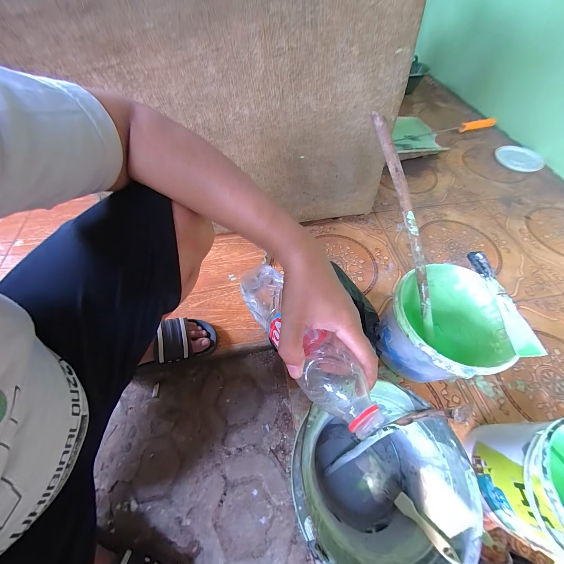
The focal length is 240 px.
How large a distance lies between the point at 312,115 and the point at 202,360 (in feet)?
1.981

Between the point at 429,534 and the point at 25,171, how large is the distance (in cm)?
61.4

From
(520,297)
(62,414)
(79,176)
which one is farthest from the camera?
(520,297)

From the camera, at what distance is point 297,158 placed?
0.563 m

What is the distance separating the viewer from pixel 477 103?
1444 millimetres

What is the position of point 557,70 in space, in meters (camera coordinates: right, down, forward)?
(1.408, -1.080, 1.232)

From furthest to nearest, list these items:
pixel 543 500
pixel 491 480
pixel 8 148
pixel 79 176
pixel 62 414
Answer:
pixel 491 480, pixel 543 500, pixel 62 414, pixel 79 176, pixel 8 148

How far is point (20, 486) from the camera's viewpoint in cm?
22.0

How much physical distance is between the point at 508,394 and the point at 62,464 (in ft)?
2.584

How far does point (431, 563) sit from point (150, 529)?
0.467 metres

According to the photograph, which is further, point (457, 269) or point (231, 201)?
point (457, 269)

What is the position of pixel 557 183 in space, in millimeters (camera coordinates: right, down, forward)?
(1066, -382, 931)

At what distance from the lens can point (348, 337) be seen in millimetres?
228

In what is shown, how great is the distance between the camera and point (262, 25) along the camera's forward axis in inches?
14.53

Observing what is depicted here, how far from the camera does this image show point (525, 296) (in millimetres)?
664

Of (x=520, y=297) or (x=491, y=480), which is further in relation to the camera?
(x=520, y=297)

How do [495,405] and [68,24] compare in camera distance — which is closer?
[68,24]

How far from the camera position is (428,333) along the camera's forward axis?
51.6 cm

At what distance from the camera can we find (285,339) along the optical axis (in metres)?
0.220

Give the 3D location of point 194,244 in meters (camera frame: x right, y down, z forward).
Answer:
(-0.117, -0.050, 0.322)

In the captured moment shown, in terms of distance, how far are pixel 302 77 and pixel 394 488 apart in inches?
29.94

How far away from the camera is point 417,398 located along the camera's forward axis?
1.244 feet

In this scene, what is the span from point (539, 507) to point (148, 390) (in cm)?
70.7
